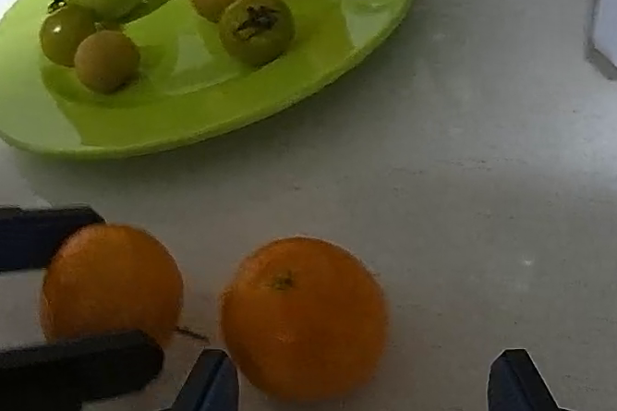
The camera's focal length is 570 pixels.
Query: Set the gripper width for the orange located at <304, 316>: how wide is it, in metres? Format: JSON
Result: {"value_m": 0.039}
Query: Taking depth into account, what's the distance between the orange located at <304, 316> and the green plate located at <191, 95>, in metres? Format: JSON
Result: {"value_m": 0.119}
Query: quick check: the green plate or the orange located at <304, 316> closer to cam? Format: JSON
Result: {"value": "orange"}
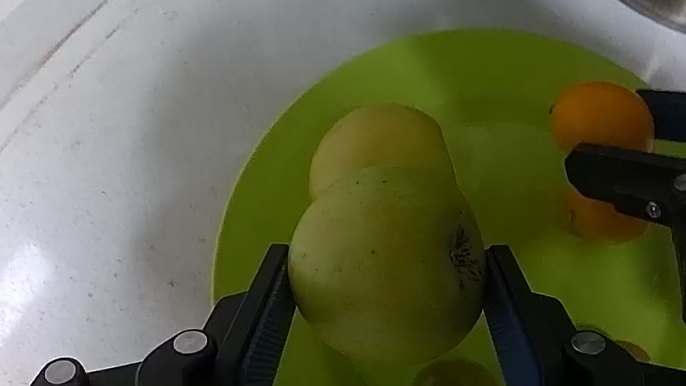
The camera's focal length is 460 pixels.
Query: Set the gripper width for the large green fruit located at <387, 256>: how wide is it, in metres? Format: JSON
Result: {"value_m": 0.044}
Query: Taking depth into account, what's the distance between the large green fruit located at <387, 256> and the orange located at <608, 114>, in metres? Format: JSON
Result: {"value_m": 0.092}
Query: quick check: the orange located at <608, 114> or the large green fruit located at <387, 256> closer to cam? Format: JSON
Result: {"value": "large green fruit"}
